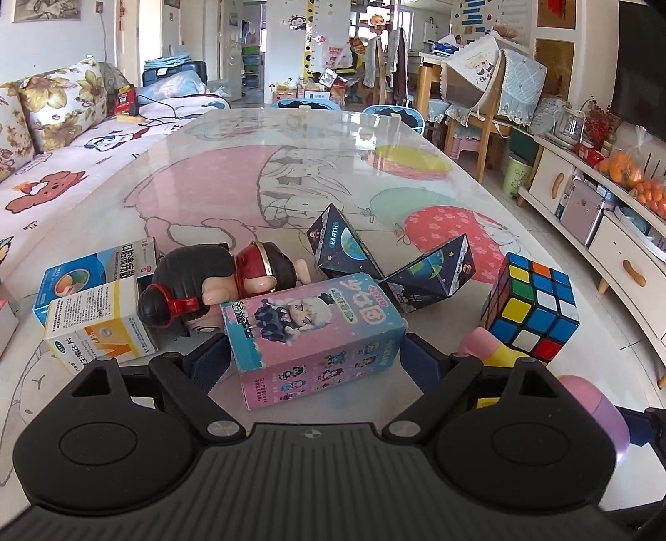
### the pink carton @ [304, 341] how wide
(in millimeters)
48 mm

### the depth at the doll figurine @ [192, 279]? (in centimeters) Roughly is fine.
14 cm.

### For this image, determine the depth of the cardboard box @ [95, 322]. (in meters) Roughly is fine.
0.13 m or so.

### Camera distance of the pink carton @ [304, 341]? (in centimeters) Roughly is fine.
Somewhere near 12 cm.

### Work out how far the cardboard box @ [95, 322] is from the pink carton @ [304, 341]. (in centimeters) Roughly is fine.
Around 11 cm.

